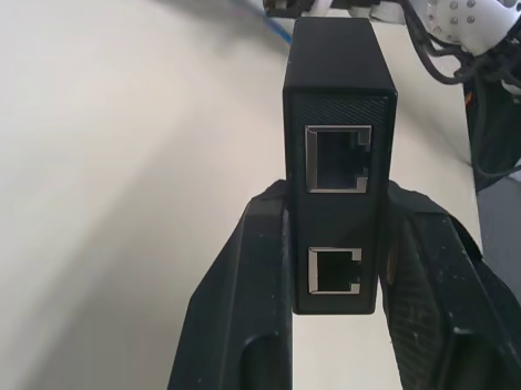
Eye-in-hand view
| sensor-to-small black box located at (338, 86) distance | 7.6 centimetres. |
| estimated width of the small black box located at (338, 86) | 1.9 centimetres. |
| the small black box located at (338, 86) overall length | 6.9 centimetres. |
